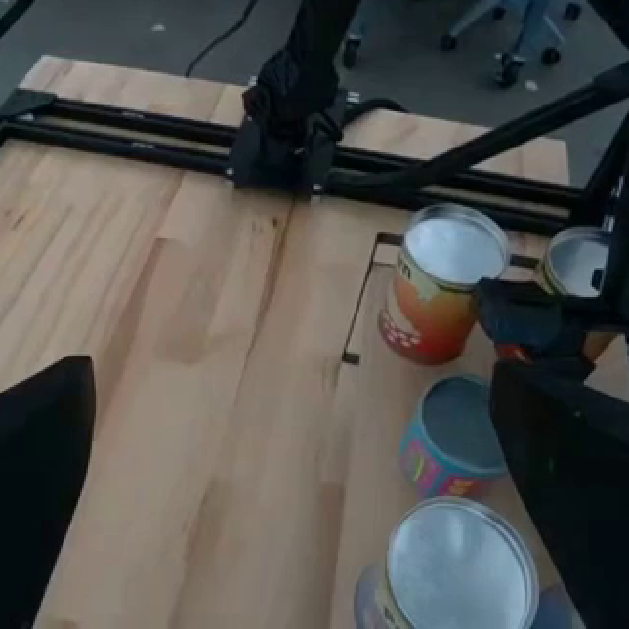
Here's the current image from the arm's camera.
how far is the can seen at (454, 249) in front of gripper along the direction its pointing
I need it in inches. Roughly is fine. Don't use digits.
twelve inches

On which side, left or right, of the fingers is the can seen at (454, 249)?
right

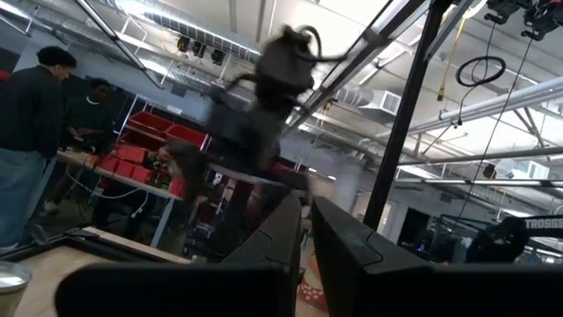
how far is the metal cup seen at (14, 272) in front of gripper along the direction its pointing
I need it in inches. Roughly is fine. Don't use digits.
seven inches

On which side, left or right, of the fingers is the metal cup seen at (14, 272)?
left

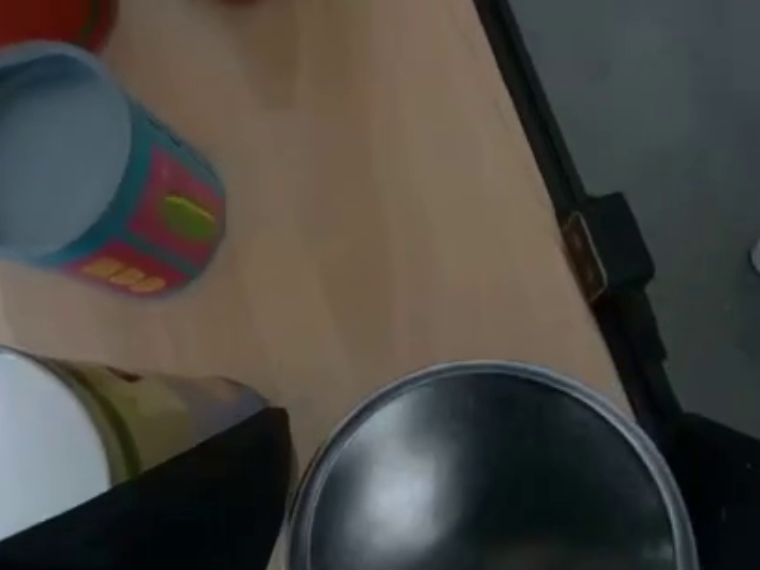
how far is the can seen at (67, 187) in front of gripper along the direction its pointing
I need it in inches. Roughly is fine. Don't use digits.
three inches

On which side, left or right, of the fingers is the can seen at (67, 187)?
left

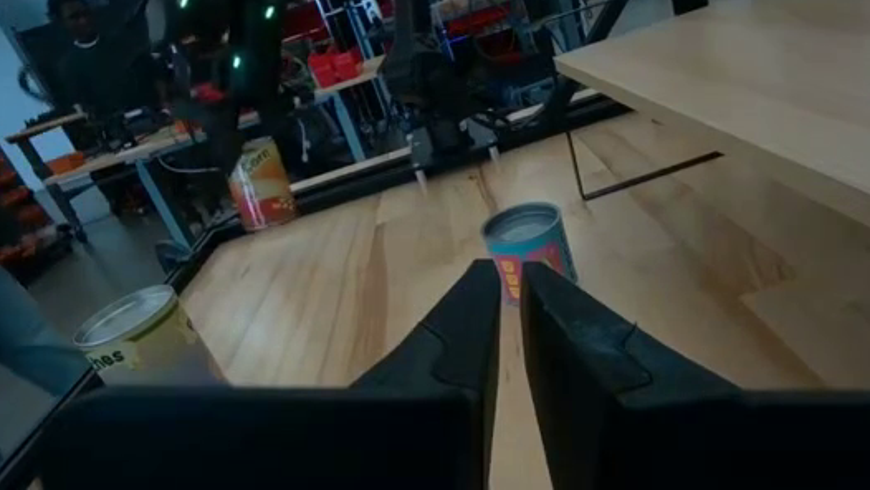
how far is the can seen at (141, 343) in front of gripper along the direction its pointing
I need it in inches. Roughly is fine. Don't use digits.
eight inches

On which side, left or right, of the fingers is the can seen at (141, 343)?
left

